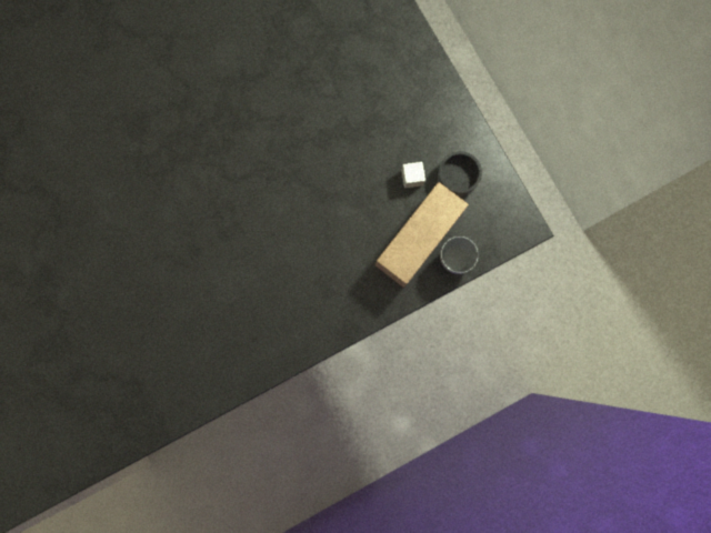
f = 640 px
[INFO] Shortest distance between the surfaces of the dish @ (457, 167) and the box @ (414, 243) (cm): 0.7 centimetres
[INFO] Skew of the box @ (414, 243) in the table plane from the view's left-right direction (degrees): 52°
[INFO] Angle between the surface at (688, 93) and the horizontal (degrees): 90°
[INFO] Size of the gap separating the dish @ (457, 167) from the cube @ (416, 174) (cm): 2.4 centimetres
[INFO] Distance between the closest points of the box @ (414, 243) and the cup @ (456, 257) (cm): 0.8 centimetres
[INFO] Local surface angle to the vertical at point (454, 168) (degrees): 90°
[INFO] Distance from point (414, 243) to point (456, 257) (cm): 8.2 centimetres
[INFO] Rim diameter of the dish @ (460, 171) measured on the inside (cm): 5.8 centimetres
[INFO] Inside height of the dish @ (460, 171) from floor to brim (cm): 2.0 centimetres
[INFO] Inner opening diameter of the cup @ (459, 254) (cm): 5.4 centimetres
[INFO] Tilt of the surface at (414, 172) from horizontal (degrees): 0°
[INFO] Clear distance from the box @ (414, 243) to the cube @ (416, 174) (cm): 1.9 centimetres
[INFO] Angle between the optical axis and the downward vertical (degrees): 9°
